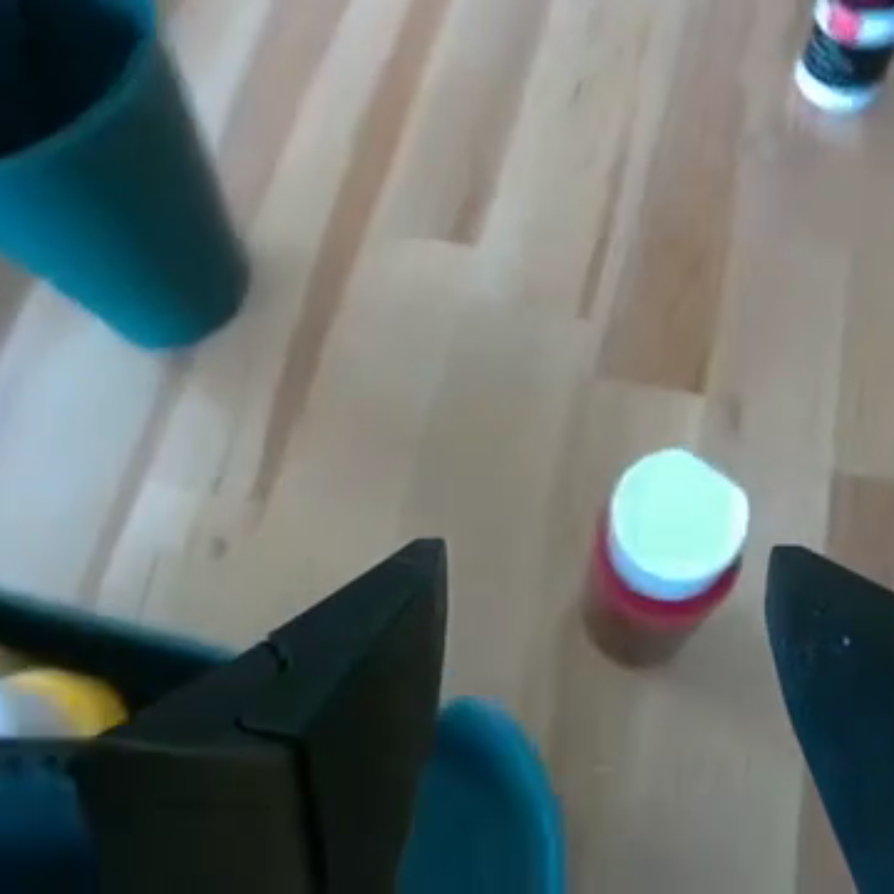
the small red paint bottle @ (x=666, y=569) left or right of hand ... right
the small red paint bottle @ (x=666, y=569) offset from the gripper tips along pointing direction ... 39mm
